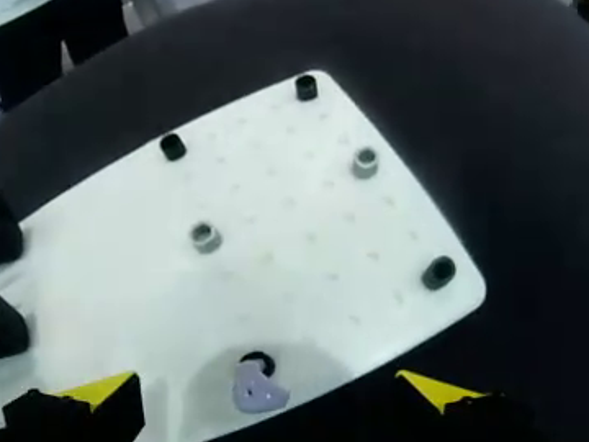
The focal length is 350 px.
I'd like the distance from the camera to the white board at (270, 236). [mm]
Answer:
150 millimetres
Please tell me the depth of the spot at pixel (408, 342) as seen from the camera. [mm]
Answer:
122 millimetres
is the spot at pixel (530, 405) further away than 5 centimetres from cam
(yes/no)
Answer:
Yes
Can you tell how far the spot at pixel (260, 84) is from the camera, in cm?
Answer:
20.7 centimetres
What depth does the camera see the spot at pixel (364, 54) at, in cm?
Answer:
21.3 centimetres
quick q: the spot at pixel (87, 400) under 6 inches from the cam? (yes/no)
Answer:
Yes
